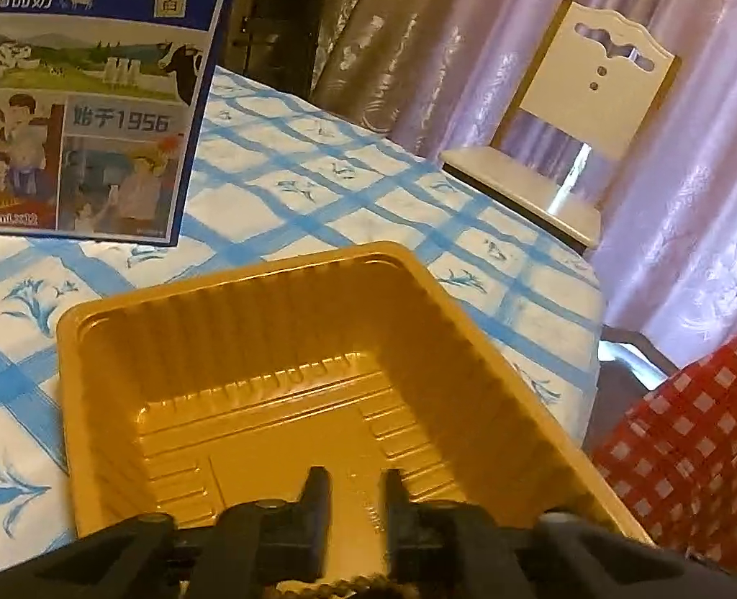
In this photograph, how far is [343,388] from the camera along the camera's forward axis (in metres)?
0.33

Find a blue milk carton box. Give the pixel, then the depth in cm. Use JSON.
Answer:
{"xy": [80, 73], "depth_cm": 32.7}

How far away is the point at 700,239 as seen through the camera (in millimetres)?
1413

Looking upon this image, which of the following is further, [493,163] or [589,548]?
[493,163]

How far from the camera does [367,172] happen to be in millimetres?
734

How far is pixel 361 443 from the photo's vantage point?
299mm

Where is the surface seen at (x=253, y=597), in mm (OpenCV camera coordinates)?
(-16, 41, 65)

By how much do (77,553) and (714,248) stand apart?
68.77 inches

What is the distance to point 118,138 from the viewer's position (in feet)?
1.21

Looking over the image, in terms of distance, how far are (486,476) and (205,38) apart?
13.62 inches

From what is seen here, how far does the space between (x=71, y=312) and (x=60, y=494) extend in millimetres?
97

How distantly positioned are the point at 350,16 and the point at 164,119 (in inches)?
60.68

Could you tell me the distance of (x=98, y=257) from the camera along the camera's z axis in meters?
0.39

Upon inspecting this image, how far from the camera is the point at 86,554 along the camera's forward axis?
71mm

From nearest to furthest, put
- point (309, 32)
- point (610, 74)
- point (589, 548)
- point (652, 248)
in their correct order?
1. point (589, 548)
2. point (610, 74)
3. point (652, 248)
4. point (309, 32)

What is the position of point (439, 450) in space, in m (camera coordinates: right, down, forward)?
(0.041, 0.085, 0.294)

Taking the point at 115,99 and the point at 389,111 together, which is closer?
the point at 115,99

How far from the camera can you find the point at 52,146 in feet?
1.15

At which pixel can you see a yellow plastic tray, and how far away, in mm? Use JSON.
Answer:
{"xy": [260, 332], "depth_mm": 312}

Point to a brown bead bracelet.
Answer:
[343,589]
